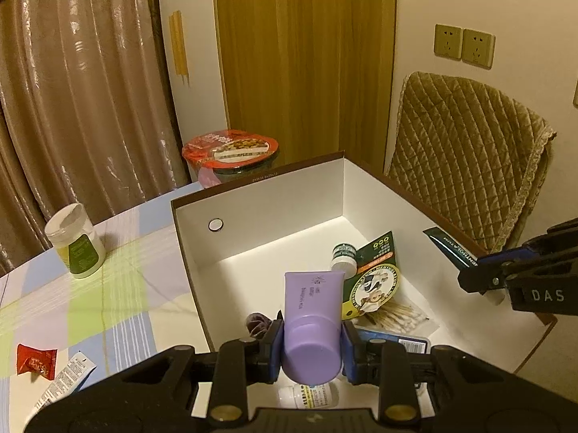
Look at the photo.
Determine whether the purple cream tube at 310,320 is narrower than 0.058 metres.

Yes

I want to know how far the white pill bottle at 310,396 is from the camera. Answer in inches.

Roughly 10 inches

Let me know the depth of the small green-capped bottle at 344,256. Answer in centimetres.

Roughly 35 centimetres

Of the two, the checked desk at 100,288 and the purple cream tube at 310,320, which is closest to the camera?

The purple cream tube

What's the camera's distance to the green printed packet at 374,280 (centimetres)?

Roughly 33 centimetres

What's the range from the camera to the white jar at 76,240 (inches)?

Roughly 14 inches

